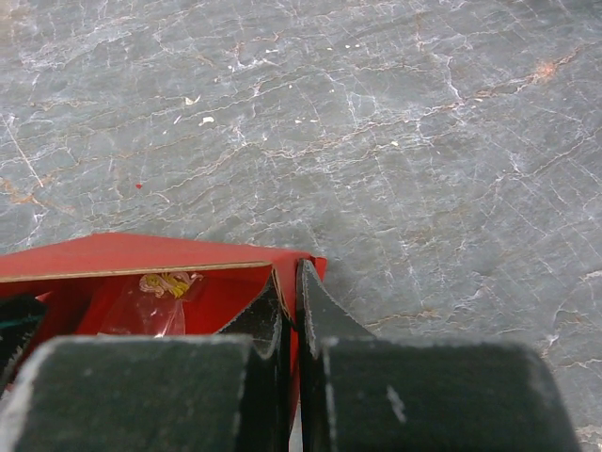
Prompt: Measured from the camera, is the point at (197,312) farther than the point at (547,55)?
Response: No.

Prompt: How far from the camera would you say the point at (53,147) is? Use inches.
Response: Measured from the camera, the point at (53,147) is 10.5 inches away.

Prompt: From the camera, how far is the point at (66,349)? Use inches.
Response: Seen from the camera, the point at (66,349) lies at a depth of 1.3 inches.

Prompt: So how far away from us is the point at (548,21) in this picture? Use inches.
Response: The distance from the camera to the point at (548,21) is 10.3 inches.

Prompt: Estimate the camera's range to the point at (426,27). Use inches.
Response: The depth of the point at (426,27) is 10.7 inches.

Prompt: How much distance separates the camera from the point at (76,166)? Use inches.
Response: From where the picture was taken, the point at (76,166) is about 10.0 inches away.

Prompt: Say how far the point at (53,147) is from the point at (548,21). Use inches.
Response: The segment joining the point at (53,147) and the point at (548,21) has a length of 14.6 inches.

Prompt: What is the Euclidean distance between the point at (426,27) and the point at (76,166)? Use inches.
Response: Measured point to point, the point at (426,27) and the point at (76,166) are 10.8 inches apart.

